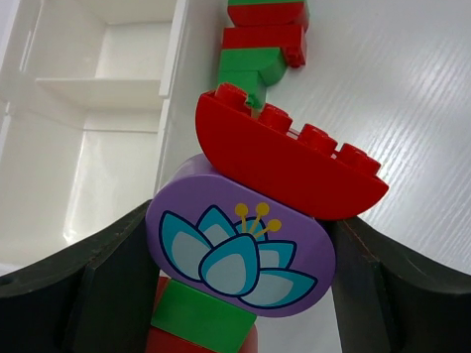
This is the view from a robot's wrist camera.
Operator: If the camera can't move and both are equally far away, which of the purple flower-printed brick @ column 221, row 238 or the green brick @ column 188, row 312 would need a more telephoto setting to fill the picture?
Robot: the green brick
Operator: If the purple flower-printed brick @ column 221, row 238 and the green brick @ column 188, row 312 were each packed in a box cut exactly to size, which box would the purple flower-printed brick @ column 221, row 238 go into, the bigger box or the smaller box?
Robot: the bigger box
